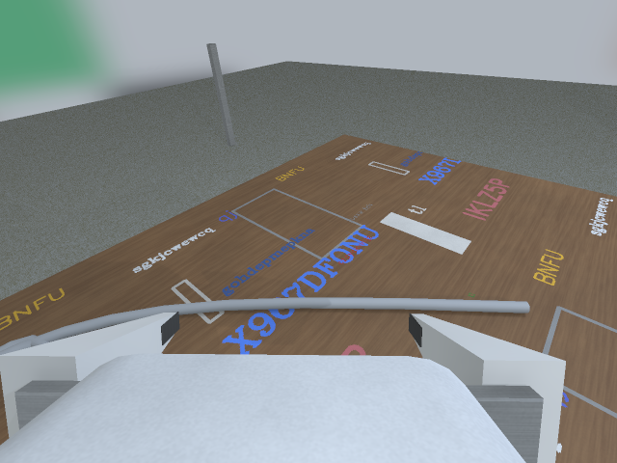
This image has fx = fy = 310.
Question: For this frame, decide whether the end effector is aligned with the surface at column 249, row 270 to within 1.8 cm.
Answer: No.

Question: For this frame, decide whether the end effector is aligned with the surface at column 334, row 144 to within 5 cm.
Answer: No.

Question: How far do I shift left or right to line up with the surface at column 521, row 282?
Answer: Right by 14.6 cm.

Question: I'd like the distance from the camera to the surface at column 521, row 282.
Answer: 20.3 cm.

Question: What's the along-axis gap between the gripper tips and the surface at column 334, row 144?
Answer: 29.5 cm.

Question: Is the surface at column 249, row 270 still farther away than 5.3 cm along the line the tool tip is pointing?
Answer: Yes.

